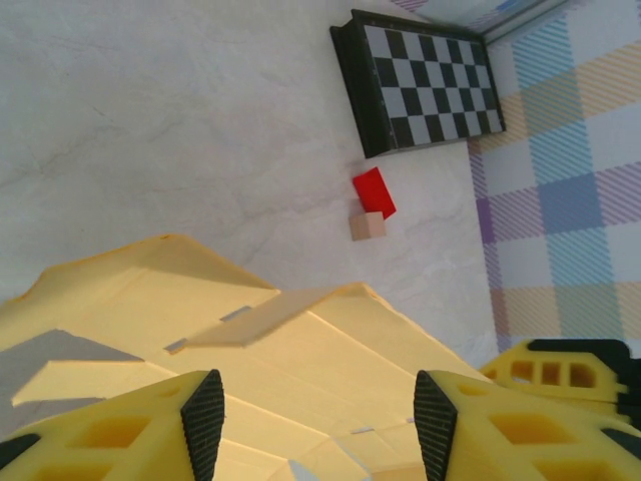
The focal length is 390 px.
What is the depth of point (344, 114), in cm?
50.9
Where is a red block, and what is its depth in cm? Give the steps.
Pixel: (375, 195)
Edge pixels: (360, 202), (387, 190)
Size in pixels = √((387 - 360)² + (202 - 190)²) = 30 px
Actual size ≈ 3.6 cm
Distance = focal length × actual size / size in pixels = 390 × 3.6 / 30 = 46.8 cm
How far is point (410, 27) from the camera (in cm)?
56.1
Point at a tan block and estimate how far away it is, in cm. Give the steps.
Pixel: (368, 225)
Edge pixels: (350, 228), (384, 223)
Size in pixels = √((384 - 350)² + (228 - 223)²) = 34 px
Actual size ≈ 4.1 cm
Distance = focal length × actual size / size in pixels = 390 × 4.1 / 34 = 47.0 cm
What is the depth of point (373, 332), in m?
0.16
